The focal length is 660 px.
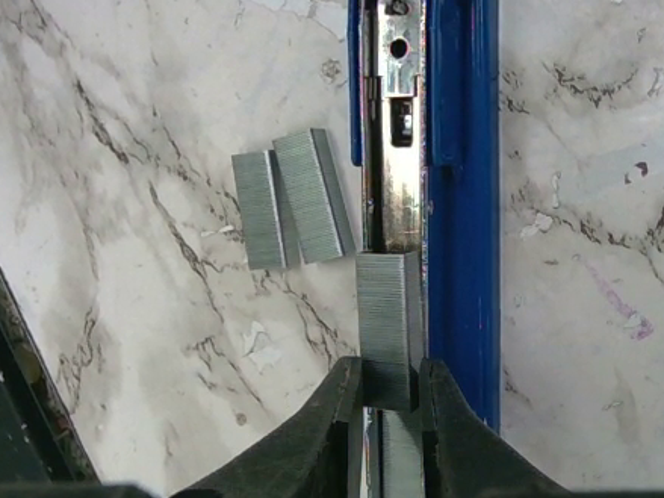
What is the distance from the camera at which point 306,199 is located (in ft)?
0.594

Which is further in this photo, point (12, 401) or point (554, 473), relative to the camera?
point (12, 401)

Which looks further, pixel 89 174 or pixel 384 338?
pixel 89 174

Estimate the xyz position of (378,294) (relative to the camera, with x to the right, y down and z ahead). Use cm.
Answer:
(1.1, 1.0, 14.3)

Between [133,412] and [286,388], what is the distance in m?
0.062

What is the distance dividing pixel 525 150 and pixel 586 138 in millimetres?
15

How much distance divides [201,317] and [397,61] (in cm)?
10.7

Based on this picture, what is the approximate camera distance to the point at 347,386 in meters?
0.120

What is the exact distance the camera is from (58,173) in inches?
9.03

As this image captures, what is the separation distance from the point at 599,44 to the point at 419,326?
78 millimetres

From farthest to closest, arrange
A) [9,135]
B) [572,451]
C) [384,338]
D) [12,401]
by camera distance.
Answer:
[12,401], [9,135], [572,451], [384,338]

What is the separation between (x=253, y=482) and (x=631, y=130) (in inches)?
4.68

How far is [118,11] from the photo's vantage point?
20.9 cm

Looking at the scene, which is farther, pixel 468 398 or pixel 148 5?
pixel 148 5

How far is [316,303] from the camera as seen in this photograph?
7.57 inches

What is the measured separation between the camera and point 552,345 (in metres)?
0.162

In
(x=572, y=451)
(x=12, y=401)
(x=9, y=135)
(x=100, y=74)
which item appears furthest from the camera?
(x=12, y=401)

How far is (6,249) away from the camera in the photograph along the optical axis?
0.807 feet

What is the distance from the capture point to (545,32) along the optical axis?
15.3 centimetres

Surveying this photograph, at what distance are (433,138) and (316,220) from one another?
4.7cm

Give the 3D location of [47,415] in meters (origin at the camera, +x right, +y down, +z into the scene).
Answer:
(-0.103, 0.061, 0.251)

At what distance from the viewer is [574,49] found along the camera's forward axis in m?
0.151

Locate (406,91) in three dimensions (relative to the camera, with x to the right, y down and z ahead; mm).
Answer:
(17, -34, 144)
